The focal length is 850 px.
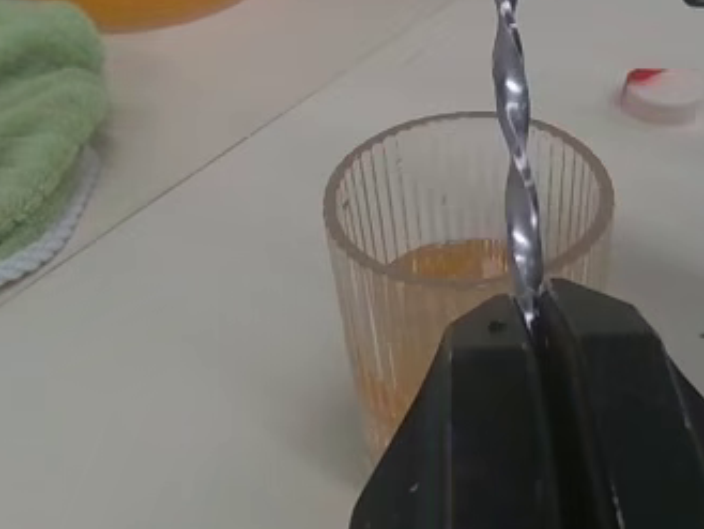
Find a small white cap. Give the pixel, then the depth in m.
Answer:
(666,93), 0.364 m

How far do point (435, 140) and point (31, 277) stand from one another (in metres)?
0.192

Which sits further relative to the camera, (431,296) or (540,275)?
(431,296)

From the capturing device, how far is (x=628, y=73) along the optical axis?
1.308 ft

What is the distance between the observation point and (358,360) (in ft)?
0.700

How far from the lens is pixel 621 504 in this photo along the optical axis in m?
0.059

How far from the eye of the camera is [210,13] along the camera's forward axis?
1.637 feet

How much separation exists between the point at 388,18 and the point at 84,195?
0.658 feet

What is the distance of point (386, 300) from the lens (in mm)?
187

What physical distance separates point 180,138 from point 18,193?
8.6 centimetres

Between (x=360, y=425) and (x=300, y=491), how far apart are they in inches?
1.09

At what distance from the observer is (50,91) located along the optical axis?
1.191 feet

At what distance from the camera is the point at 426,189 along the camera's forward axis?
0.223 meters

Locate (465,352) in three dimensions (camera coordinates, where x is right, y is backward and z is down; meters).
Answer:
(0.010, -0.074, 0.008)

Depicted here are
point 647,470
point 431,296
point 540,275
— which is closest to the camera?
point 647,470

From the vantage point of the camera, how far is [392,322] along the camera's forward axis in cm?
19.0

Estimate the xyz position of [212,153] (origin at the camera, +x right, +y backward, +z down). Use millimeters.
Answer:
(-61, -390, -50)

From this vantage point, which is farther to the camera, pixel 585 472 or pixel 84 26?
pixel 84 26
